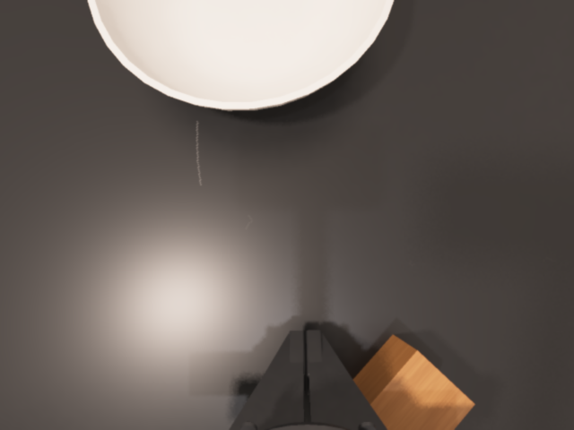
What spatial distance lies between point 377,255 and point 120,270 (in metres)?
0.131

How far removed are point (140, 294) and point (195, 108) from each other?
10.2 cm

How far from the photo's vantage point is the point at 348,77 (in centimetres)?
20.4

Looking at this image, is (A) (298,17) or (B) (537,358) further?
(A) (298,17)

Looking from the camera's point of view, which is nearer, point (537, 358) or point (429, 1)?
point (537, 358)

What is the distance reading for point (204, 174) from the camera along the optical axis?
0.198m

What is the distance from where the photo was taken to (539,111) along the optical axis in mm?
199

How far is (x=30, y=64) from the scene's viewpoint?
210 millimetres

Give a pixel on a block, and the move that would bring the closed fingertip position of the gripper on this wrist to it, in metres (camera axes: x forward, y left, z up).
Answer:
(411, 391), offset (-0.025, -0.039, -0.011)

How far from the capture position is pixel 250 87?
195mm

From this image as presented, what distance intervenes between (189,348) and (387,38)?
0.194 m

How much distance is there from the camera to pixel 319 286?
7.40 inches

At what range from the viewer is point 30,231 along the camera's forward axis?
19.6 cm

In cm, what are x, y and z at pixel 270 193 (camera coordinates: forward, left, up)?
(19.6, 0.9, 1.1)

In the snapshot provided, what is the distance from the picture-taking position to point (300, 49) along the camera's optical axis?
0.665 feet

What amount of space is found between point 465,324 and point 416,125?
0.341 ft

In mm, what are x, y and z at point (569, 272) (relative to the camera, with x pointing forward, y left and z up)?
(186, -140, -29)
